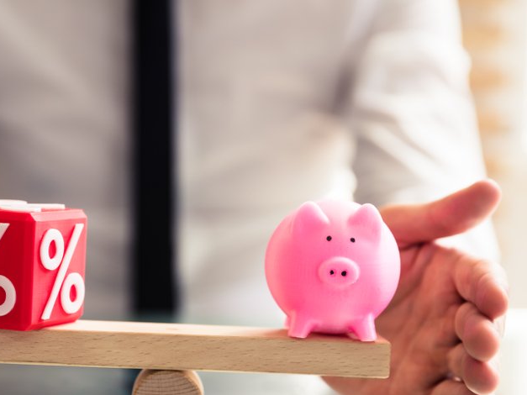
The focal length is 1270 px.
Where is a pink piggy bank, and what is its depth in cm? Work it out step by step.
Location: (332, 268)
Edge pixels: (329, 332), (337, 201)
Apparent size = sqrt((337 - 329)^2 + (332 - 201)^2) = 131 px
Real size ≈ 5.9 cm
Distance from the camera = focal length * real size / apparent size = 1270 * 5.9 / 131 = 57.2 cm
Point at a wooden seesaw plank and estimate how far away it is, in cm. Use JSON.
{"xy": [171, 350], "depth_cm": 58.0}
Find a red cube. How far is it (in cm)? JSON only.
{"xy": [9, 265], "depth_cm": 56.8}
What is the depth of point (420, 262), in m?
0.655
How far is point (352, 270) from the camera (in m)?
0.557
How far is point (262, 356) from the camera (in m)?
0.580
